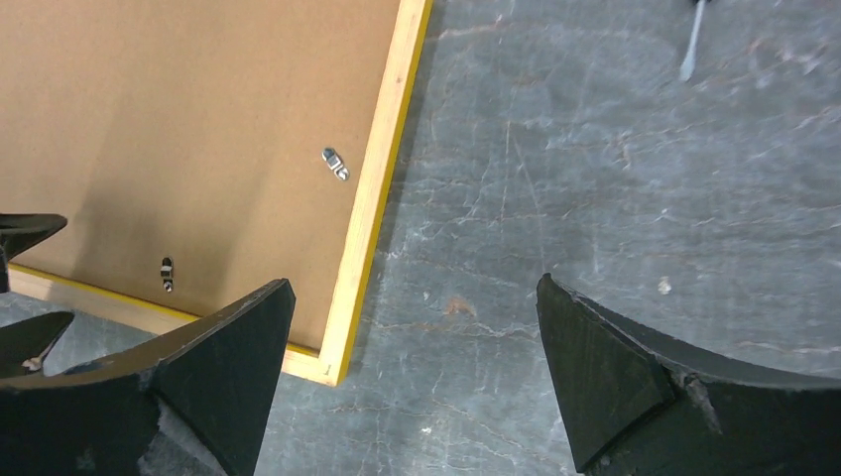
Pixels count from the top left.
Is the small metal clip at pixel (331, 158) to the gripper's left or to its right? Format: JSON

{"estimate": "left"}

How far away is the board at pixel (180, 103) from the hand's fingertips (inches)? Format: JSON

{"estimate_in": 9.3}

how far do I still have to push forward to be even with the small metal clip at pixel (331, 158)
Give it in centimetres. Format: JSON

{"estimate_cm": 13.0}

